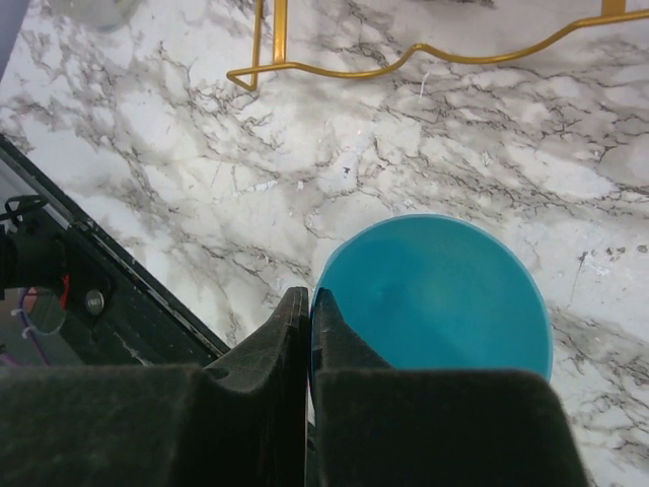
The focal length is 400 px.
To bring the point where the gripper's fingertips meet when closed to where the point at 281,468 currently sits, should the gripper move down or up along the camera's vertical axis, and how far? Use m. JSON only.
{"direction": "down", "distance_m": 0.019}

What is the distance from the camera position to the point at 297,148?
0.37 m

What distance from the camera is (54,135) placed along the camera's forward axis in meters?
0.50

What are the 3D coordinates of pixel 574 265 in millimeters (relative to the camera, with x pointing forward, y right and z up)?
(284, 178, -14)

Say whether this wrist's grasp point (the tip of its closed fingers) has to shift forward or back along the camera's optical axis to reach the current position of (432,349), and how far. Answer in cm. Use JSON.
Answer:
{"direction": "forward", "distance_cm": 2.0}

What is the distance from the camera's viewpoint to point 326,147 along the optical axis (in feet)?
1.18

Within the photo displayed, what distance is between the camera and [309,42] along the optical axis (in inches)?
14.34

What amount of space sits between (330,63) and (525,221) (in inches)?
8.48

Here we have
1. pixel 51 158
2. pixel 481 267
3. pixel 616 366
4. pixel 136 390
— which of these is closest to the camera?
pixel 136 390

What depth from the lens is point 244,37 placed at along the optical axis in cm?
39.1

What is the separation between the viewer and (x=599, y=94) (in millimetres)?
278

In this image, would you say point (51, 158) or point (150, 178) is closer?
point (150, 178)

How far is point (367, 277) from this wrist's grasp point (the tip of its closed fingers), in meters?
0.03

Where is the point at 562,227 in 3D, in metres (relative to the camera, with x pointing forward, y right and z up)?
(0.287, 0.171, 0.014)

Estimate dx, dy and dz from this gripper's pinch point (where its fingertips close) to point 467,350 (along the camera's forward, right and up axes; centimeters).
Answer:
(1.3, 6.3, -2.3)

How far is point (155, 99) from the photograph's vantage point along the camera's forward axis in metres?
0.44

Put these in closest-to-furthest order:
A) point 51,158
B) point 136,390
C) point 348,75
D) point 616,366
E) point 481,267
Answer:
point 136,390 < point 481,267 < point 616,366 < point 348,75 < point 51,158

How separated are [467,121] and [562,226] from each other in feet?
0.35

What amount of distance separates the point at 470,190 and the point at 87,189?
0.44 meters

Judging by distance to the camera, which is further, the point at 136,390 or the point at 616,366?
the point at 616,366

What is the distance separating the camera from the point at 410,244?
0.16m

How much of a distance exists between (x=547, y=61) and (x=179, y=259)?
0.38 m

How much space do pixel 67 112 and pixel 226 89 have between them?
0.24 meters

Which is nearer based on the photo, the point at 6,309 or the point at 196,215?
the point at 196,215

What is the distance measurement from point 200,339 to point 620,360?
368 mm

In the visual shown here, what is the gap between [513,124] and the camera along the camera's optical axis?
11.77 inches

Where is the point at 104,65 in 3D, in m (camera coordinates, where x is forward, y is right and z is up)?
(0.468, -0.265, 0.215)
